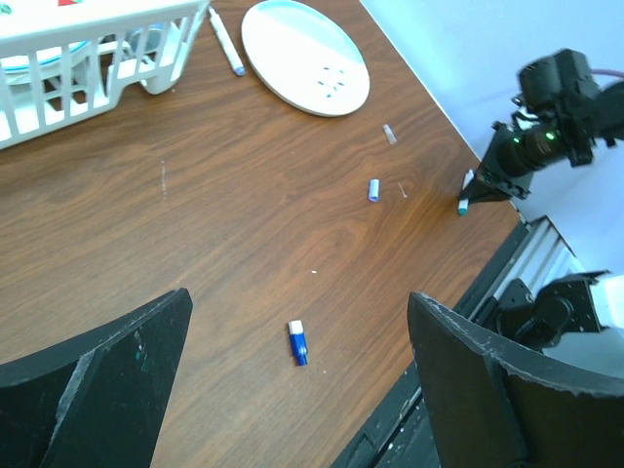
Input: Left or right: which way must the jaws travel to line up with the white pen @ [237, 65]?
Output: Left
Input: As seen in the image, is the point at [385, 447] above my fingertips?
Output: No
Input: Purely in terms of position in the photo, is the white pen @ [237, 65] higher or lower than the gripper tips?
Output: Higher
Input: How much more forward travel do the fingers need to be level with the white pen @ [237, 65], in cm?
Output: About 41.6cm
